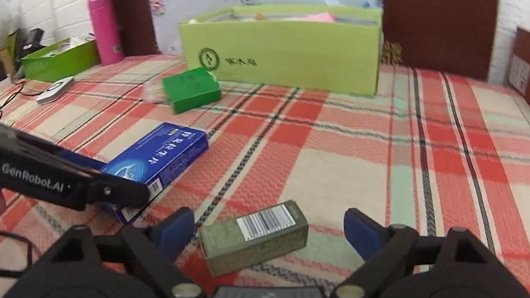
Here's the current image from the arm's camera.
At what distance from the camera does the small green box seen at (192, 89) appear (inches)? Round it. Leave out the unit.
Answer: 13
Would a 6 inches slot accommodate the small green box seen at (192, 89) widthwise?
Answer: yes
